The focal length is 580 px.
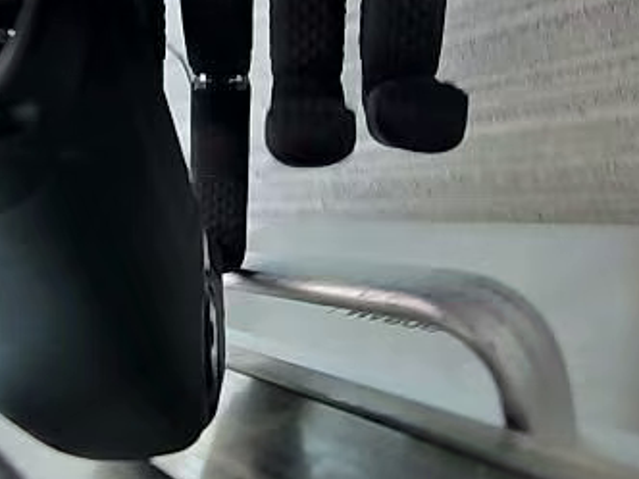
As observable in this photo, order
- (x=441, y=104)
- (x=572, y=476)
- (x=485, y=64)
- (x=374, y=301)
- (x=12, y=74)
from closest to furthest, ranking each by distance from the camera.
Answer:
(x=12, y=74) < (x=572, y=476) < (x=374, y=301) < (x=441, y=104) < (x=485, y=64)

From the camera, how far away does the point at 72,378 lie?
0.200 feet

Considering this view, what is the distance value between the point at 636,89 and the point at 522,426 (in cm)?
57.2

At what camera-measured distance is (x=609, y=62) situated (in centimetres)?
58.1

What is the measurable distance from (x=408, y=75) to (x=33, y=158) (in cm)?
10.4

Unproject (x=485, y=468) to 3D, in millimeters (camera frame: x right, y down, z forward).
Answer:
(22, 30, 85)

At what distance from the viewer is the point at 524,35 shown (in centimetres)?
62.7

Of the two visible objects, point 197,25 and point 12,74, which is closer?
point 12,74

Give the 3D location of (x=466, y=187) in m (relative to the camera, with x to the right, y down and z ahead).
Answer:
(0.175, -0.064, 0.715)

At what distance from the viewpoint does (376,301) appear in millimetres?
107

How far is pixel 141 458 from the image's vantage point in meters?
0.077

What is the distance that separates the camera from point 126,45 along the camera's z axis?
0.056 meters

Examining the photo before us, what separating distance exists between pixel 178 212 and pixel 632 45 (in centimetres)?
61.5

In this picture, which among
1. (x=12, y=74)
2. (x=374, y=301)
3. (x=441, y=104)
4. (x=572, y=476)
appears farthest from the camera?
(x=441, y=104)

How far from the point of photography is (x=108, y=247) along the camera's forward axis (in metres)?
0.056

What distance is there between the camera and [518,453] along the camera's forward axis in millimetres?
90

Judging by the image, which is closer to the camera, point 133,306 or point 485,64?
point 133,306

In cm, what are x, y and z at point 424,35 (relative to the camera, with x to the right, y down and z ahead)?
(2.4, -4.6, 12.9)

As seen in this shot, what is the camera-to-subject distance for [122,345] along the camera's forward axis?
6.3 centimetres

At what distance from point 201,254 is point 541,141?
2.072ft

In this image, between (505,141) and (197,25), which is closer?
(197,25)

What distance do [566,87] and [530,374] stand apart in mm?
584
